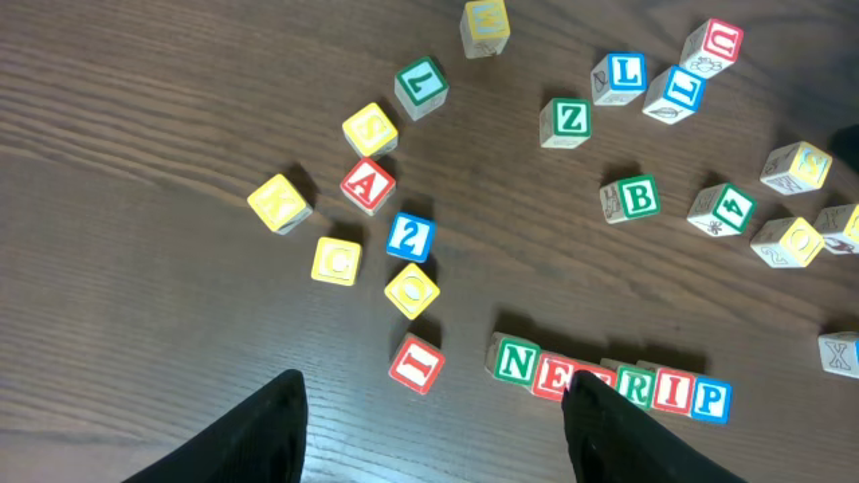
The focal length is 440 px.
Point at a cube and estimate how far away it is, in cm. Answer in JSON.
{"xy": [722, 207], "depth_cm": 33.6}
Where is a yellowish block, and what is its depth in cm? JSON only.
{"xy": [282, 208], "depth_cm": 30.4}
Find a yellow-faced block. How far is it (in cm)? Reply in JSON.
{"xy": [412, 293], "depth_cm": 30.8}
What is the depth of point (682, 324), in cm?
35.6
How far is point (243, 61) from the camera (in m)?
0.34
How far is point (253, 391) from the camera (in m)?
0.32
